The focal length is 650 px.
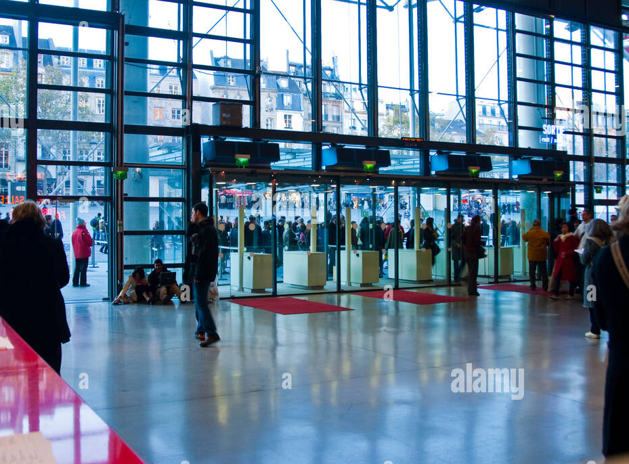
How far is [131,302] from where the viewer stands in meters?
11.2

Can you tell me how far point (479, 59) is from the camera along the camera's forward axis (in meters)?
15.7

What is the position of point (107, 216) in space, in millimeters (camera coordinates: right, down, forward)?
(-3738, -287, 11608)

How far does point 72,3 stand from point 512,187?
10526mm

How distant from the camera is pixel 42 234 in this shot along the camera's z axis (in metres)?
3.99

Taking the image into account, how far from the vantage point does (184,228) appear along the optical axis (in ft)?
39.8

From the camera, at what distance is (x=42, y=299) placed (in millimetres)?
3942

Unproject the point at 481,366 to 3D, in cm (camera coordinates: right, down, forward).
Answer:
(161, 131, 637)

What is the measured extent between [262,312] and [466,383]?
5.20 metres

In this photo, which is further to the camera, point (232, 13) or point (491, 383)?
point (232, 13)

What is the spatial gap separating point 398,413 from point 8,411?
3.37 meters

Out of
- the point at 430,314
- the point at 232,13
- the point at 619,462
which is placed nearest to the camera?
the point at 619,462

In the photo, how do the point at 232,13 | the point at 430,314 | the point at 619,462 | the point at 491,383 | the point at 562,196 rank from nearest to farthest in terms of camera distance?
1. the point at 619,462
2. the point at 491,383
3. the point at 430,314
4. the point at 232,13
5. the point at 562,196

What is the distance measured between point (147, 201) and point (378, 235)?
520cm

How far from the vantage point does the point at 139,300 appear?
11.3 meters

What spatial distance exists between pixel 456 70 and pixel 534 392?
37.2 feet

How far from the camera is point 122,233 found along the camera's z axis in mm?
11384

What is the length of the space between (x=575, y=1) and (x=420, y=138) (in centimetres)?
635

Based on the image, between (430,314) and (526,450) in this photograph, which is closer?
(526,450)

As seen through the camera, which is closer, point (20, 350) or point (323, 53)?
point (20, 350)

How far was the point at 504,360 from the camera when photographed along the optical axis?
21.9ft

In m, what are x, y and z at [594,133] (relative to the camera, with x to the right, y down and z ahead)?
(7.44, -2.62, 17.61)

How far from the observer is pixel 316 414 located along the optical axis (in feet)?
15.5
